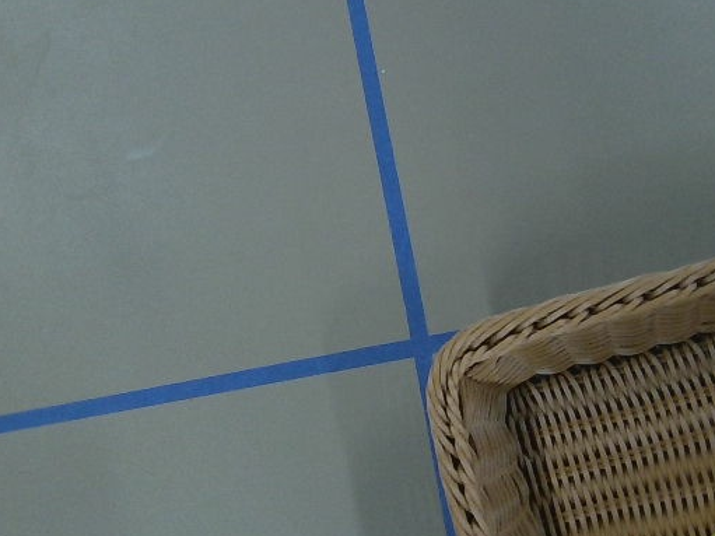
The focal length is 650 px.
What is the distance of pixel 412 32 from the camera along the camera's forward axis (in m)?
0.379

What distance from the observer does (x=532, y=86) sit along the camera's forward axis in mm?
366

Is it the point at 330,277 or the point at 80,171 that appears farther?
the point at 80,171

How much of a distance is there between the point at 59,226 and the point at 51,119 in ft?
0.222

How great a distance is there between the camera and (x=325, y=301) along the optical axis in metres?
0.367

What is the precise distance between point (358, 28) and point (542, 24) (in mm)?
107

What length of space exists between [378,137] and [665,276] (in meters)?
0.174

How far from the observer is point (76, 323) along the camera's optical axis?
0.386m

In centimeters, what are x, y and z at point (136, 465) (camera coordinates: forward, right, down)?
(37.1, -12.4, 11.1)

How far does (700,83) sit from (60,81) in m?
0.379

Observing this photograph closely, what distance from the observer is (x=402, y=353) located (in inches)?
14.08

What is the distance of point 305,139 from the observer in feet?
1.249

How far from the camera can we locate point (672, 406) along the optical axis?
12.57 inches

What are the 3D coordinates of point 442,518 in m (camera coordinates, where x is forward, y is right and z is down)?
(0.344, 0.045, 0.132)

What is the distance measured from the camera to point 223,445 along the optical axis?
14.38 inches

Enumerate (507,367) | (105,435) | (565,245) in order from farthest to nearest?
1. (105,435)
2. (565,245)
3. (507,367)

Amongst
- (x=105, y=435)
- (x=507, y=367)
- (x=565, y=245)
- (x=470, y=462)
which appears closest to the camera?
(x=470, y=462)

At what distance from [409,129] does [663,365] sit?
18.6cm

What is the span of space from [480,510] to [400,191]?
175 millimetres

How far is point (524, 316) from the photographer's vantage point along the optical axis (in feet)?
0.942

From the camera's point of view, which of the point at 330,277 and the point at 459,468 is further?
the point at 330,277

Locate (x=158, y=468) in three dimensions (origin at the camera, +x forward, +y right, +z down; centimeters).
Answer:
(36.9, -11.1, 11.2)

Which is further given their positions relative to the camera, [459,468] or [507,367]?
[507,367]
